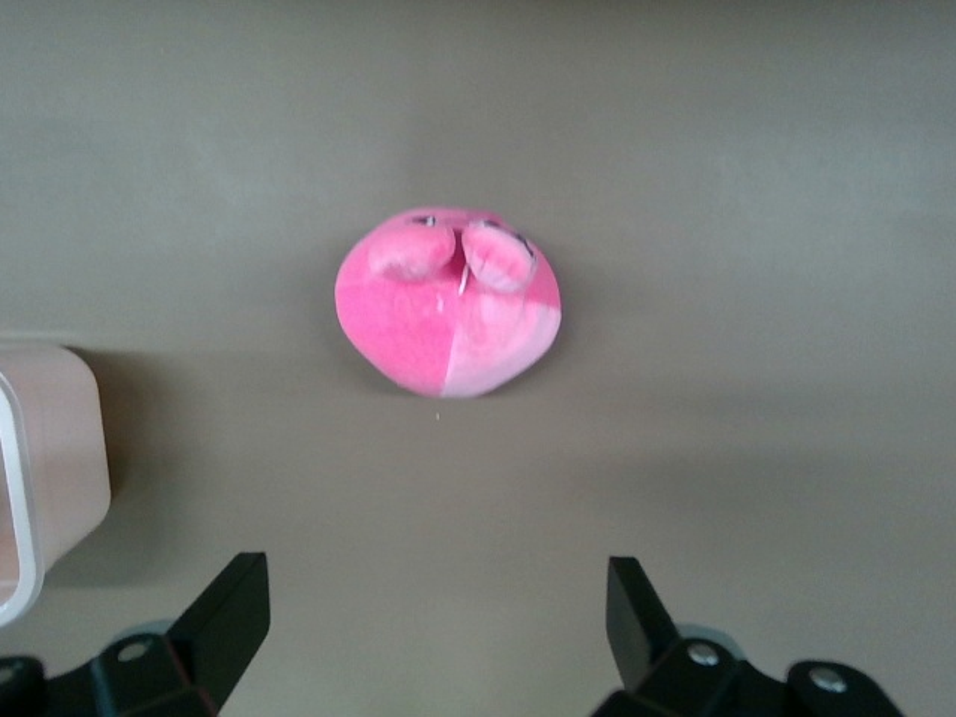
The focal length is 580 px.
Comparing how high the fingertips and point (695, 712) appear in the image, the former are higher.
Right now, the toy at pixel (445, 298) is 27.0 cm from the gripper tips.
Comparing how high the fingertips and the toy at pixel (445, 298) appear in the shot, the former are lower.
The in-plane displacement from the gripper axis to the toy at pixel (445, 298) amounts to 1.2 cm to the left and 7.5 cm up.
